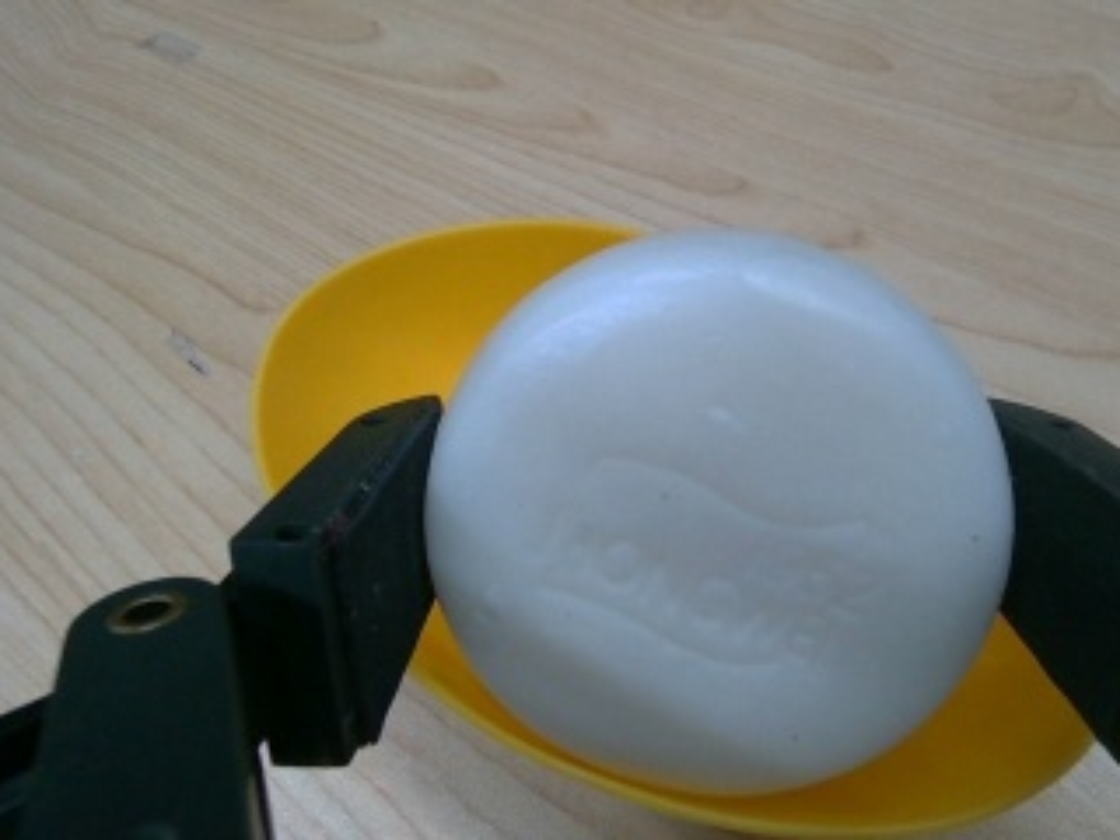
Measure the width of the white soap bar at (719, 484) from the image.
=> The width of the white soap bar at (719, 484) is 6.1 centimeters.
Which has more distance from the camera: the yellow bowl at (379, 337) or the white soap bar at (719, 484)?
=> Between the white soap bar at (719, 484) and the yellow bowl at (379, 337), the object deeper in the scene is the yellow bowl.
